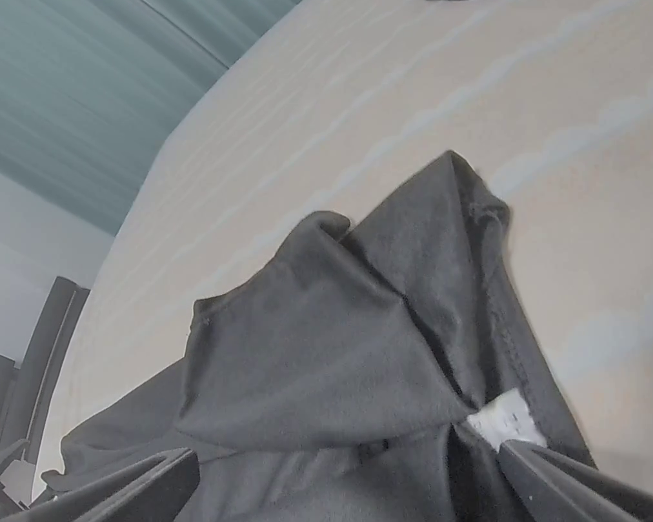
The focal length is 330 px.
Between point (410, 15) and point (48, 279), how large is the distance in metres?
2.584

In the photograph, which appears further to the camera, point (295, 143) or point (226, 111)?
point (226, 111)

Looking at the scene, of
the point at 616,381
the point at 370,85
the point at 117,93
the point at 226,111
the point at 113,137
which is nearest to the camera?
the point at 616,381

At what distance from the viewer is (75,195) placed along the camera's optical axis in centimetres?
201.2

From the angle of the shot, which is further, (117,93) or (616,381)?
(117,93)

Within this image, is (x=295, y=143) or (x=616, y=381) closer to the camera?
(x=616, y=381)

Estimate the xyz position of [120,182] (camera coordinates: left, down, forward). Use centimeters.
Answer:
(133.3, -52.4, 196.3)

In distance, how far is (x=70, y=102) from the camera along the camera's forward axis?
58.23 inches

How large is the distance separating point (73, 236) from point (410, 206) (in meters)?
2.696

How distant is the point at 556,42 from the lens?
0.146 meters

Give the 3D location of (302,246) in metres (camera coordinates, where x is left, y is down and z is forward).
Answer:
(0.012, -0.007, 0.166)

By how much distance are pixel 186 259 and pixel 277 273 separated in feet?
0.692

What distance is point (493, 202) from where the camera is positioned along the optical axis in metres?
0.125

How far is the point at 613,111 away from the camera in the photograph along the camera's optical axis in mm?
108

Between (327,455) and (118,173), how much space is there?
2.310 metres

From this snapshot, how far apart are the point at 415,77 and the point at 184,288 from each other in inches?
11.04

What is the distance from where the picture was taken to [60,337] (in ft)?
5.881

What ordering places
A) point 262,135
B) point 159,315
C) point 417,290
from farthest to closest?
1. point 262,135
2. point 159,315
3. point 417,290

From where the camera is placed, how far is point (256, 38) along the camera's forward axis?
1.325 metres

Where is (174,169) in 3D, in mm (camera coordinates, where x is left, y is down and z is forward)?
(357, -218, 741)

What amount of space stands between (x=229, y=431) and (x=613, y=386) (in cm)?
16.1

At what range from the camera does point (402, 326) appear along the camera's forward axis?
0.114 meters

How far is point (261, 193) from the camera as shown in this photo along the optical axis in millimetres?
297
